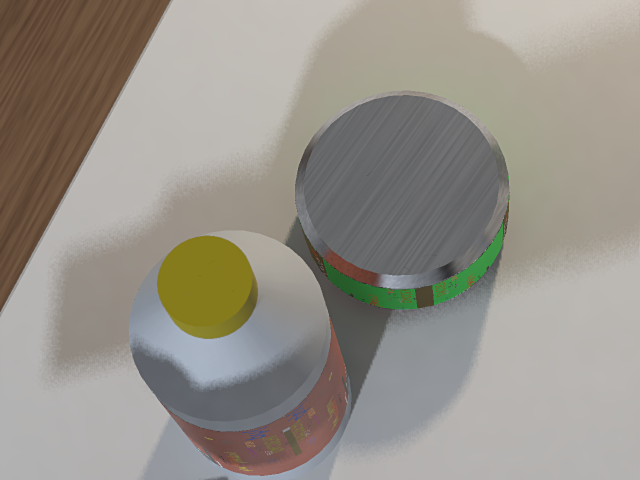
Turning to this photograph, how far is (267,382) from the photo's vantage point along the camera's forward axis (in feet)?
1.62

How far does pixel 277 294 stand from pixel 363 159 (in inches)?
4.84

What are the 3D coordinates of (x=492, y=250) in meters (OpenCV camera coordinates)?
(0.068, 0.004, 0.598)

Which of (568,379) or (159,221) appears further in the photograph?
(159,221)

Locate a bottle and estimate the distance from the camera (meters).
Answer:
(243, 354), 0.487 meters

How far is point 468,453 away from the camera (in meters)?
0.59

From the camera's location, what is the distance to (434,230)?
0.59 metres

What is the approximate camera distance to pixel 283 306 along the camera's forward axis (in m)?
0.49

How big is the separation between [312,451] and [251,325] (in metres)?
0.11

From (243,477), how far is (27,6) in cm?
115.0

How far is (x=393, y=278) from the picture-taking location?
1.917 feet

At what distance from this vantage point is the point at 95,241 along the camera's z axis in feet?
2.10

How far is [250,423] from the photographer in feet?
1.66

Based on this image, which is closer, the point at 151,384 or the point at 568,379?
the point at 151,384

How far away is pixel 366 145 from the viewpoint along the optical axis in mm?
604

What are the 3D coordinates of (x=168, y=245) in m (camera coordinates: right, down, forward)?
(-0.064, 0.002, 0.635)

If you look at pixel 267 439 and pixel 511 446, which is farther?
pixel 511 446

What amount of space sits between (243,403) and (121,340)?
0.14 meters
